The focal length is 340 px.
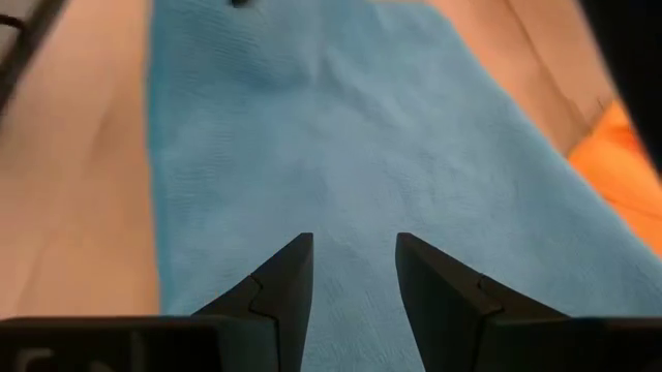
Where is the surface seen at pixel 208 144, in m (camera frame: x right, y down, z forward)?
(-0.062, -0.022, 0.172)

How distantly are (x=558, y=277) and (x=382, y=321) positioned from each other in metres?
0.079

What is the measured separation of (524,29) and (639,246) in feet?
0.579

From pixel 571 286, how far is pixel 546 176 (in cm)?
5.5

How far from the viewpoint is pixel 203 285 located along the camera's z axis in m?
0.139

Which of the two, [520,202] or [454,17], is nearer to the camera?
[520,202]

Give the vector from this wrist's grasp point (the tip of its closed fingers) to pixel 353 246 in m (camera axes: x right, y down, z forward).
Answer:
(0.000, 0.008, 0.042)

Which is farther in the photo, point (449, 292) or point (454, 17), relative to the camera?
point (454, 17)

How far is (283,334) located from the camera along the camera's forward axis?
6.3 centimetres

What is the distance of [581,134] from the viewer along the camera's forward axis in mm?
196

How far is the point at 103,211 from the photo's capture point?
16.0 centimetres

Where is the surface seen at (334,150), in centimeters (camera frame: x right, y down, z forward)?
(0.2, -1.9, 17.3)

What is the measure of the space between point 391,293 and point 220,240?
7.8 centimetres

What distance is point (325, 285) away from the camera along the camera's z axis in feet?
0.473

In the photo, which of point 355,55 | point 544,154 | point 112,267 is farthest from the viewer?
point 355,55

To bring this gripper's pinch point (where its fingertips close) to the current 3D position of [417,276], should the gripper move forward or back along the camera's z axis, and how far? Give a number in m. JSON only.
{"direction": "back", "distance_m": 0.020}

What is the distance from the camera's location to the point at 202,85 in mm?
192

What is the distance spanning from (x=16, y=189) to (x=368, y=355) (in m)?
0.184

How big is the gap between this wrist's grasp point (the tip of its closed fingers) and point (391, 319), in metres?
0.049

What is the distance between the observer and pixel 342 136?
17.7 cm

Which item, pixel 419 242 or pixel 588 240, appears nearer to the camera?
pixel 419 242

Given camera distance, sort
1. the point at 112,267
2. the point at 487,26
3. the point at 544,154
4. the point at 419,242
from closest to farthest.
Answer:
1. the point at 419,242
2. the point at 112,267
3. the point at 544,154
4. the point at 487,26

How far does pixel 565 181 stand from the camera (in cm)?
16.5

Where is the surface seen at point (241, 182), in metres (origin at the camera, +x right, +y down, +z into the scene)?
(-0.043, -0.003, 0.163)

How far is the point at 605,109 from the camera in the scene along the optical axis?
0.678 feet

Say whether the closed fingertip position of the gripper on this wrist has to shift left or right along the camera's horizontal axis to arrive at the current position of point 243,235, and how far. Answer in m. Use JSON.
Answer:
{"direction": "left", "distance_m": 0.049}

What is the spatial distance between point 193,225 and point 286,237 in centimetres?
4.2
